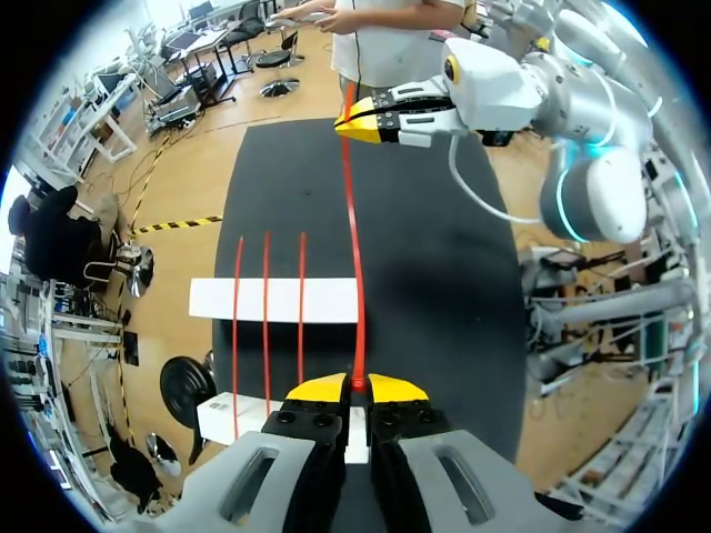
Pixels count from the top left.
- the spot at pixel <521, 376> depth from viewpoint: 418 millimetres
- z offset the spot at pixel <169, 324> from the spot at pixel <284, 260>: 650 millimetres
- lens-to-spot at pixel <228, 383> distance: 379 millimetres
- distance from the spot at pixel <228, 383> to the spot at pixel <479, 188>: 729 millimetres
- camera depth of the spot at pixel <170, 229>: 1221 millimetres
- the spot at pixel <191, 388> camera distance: 674 millimetres
